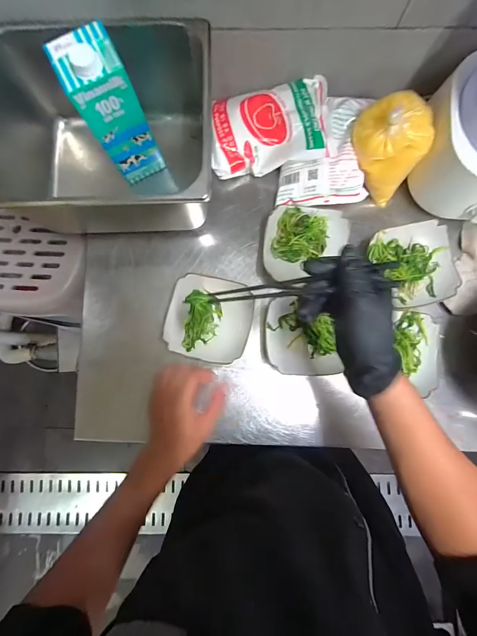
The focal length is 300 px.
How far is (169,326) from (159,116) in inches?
15.08

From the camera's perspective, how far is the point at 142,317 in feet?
1.736

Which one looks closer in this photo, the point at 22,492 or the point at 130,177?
the point at 130,177

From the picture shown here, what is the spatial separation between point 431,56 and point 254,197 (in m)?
0.332

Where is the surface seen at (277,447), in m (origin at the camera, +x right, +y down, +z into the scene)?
(0.069, 0.227, 0.536)

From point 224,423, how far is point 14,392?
1.180 m

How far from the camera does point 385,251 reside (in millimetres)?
508

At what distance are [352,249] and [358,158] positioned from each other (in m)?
0.291

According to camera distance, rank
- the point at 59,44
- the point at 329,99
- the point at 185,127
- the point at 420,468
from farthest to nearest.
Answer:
1. the point at 185,127
2. the point at 329,99
3. the point at 59,44
4. the point at 420,468

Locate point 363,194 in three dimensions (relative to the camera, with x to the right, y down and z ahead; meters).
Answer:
(0.210, -0.207, 0.512)

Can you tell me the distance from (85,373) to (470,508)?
20.76 inches

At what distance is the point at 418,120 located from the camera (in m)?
0.428

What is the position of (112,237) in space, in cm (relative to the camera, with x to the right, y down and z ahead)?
(-22.5, -14.4, 54.4)

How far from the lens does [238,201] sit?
56.1 cm

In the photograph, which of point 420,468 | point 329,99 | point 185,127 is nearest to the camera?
point 420,468

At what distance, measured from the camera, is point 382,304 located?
11.58 inches

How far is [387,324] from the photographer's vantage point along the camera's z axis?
0.297 meters

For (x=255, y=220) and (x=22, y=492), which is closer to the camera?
(x=255, y=220)

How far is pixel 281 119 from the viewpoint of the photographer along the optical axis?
0.496 meters

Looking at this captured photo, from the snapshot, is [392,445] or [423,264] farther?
[423,264]

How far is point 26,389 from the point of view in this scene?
1281 millimetres

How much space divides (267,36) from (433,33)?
0.242 m

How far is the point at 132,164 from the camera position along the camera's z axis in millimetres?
502
